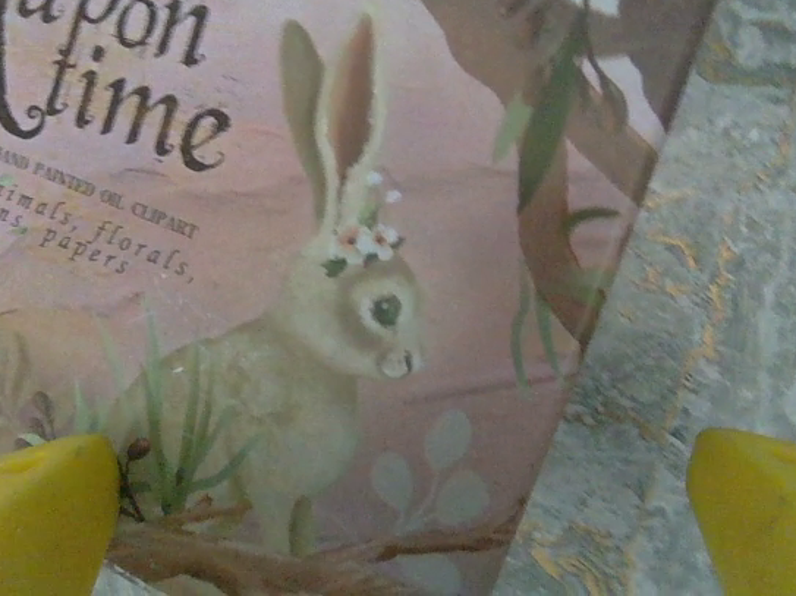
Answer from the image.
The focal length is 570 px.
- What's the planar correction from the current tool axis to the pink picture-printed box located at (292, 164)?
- 1.9 cm to the left / 4.4 cm up.
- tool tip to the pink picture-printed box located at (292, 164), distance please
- ~5.2 cm.
